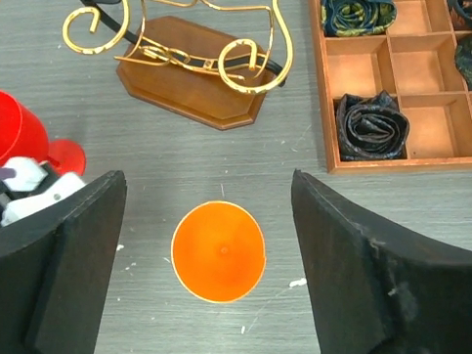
[request] Hit the tray located at (464, 129) from its left side, as seen in the image: would it move toward the picture's middle?
[reply] No
[request] The tray located at (464, 129) should sit in the middle of the final image. Trimming is not allowed, only adding canvas: which side, right or left?
[reply] Right
